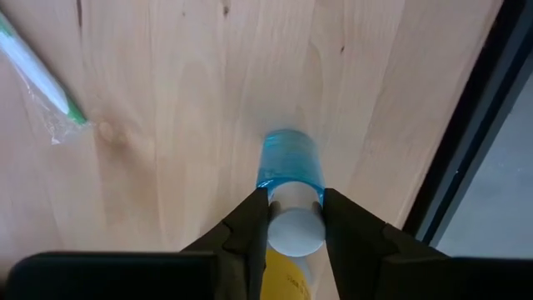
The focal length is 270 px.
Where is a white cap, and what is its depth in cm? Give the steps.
Position in the image: (296, 229)
Endpoints: (296, 182), (296, 256)
Size in the image = 256 − 182 = 74 px
Actual size ≈ 2.8 cm
Depth = focal length × actual size / size in the image = 270 × 2.8 / 74 = 10.2 cm
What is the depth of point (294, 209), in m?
0.10
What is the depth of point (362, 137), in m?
0.18
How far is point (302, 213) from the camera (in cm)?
9.5
